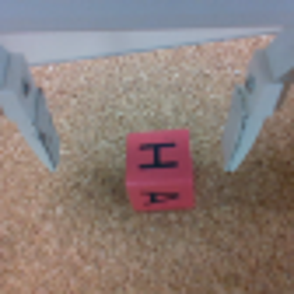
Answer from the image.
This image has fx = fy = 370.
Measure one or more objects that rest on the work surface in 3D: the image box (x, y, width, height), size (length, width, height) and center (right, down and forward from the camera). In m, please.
1. red letter cube: [126, 130, 70, 80]; [0.035, 0.035, 0.035]; [0.008, 0.015, 0.211] m

